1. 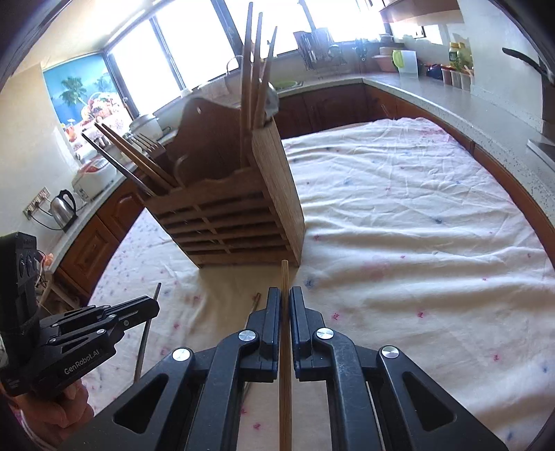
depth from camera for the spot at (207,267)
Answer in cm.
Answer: roughly 25.9 centimeters
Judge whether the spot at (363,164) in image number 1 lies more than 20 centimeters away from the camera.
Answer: yep
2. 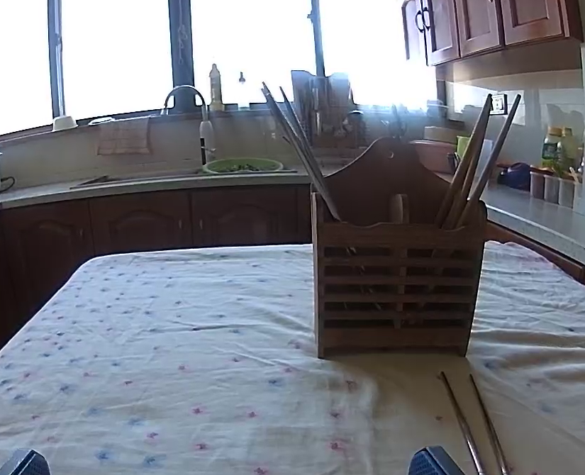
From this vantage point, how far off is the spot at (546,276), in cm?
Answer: roughly 60.1 centimeters
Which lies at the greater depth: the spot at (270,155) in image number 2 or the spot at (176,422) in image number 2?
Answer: the spot at (270,155) in image number 2
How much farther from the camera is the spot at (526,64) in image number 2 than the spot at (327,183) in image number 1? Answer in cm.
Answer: 102.0 centimeters
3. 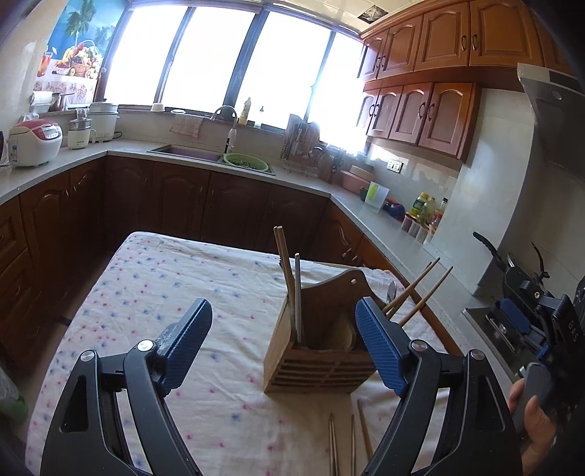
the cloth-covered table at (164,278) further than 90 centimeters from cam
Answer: nope
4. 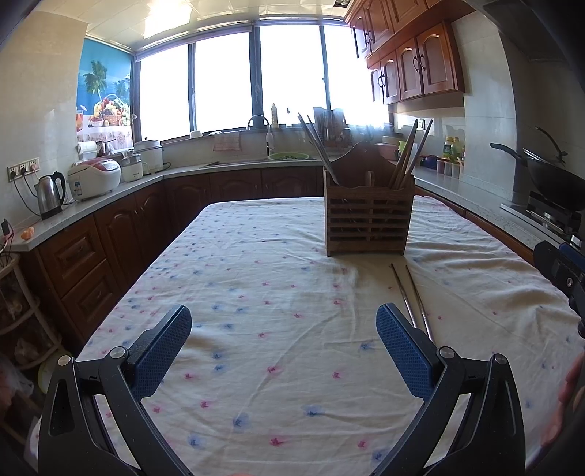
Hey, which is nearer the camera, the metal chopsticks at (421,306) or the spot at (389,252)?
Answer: the metal chopsticks at (421,306)
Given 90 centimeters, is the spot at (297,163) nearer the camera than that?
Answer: nope
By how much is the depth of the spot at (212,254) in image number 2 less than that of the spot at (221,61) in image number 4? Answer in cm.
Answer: 96.5 centimeters
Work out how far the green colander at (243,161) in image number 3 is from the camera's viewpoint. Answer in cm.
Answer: roughly 138.9 centimeters
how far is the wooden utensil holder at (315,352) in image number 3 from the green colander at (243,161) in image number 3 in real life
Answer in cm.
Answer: roughly 135.8 centimeters
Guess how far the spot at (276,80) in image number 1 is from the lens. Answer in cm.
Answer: roughly 130.9 centimeters
